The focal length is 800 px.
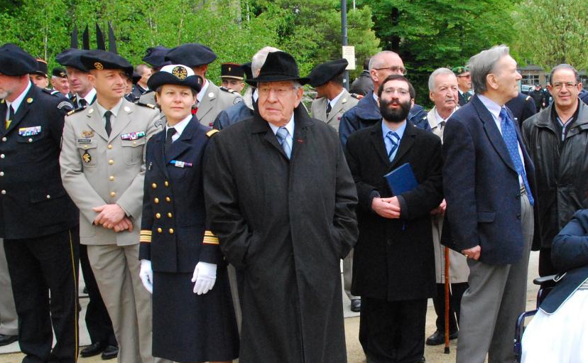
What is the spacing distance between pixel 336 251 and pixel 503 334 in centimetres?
167

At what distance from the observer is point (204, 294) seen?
4339 millimetres

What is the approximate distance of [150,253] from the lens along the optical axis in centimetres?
449

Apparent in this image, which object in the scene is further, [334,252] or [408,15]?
[408,15]

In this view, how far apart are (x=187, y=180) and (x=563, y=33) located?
2258cm

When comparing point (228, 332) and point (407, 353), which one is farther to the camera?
point (407, 353)

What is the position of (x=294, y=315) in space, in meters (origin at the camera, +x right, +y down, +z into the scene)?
(0.00, 0.68, 4.07)

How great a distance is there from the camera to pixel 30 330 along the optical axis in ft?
18.3

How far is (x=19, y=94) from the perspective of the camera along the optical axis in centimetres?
557

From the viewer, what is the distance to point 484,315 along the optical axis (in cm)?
497

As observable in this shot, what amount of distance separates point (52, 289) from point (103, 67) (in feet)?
5.20

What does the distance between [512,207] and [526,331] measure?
3.48ft

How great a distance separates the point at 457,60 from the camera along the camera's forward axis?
34.3 metres

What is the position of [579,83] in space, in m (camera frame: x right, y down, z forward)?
(2.14, -0.73, 6.03)

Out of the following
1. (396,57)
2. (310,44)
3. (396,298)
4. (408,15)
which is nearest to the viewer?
(396,298)

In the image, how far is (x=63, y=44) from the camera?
1570 centimetres

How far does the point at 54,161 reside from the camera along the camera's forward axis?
18.3 feet

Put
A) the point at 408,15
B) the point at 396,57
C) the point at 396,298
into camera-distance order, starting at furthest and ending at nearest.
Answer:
the point at 408,15, the point at 396,57, the point at 396,298

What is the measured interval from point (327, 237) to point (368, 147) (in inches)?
52.0

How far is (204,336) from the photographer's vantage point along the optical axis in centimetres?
434

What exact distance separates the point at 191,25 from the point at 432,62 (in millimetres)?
22662

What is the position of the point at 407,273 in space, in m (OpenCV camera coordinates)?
(0.72, 0.58, 5.09)

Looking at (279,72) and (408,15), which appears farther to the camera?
(408,15)
